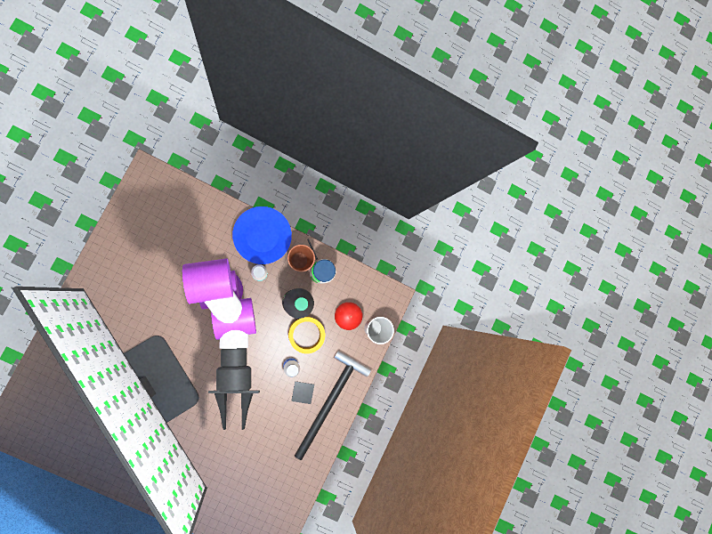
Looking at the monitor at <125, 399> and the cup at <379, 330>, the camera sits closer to the monitor.
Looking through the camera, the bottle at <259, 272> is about 1.4 meters away.
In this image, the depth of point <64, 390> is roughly 1.4 meters.
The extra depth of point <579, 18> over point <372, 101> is 1.1 meters.
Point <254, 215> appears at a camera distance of 1.5 meters.
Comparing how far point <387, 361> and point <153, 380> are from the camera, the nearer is point <153, 380>.
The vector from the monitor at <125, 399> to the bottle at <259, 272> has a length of 0.4 meters.
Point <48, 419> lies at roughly 1.4 meters from the camera.
